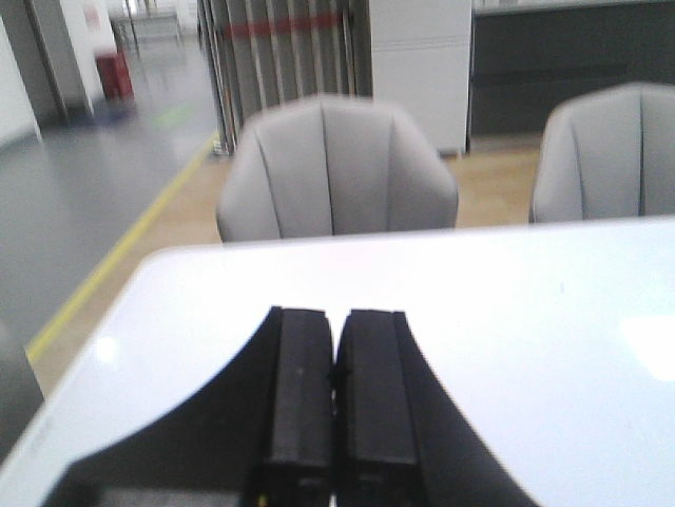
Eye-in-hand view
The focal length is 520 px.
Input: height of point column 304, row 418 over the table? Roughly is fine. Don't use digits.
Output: Three hundred forty-seven millimetres
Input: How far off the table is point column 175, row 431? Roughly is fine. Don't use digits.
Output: Three hundred fifty-three millimetres
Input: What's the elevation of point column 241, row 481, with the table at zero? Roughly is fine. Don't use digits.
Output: Three hundred fifty-four millimetres
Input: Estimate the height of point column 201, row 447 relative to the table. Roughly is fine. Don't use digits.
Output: Three hundred fifty-three millimetres
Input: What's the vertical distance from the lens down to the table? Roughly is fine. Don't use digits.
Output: Four hundred eight millimetres
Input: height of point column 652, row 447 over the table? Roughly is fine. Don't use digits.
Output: Zero millimetres
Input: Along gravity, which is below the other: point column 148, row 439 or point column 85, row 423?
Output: Point column 85, row 423
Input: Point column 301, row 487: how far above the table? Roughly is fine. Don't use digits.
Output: Three hundred forty-four millimetres
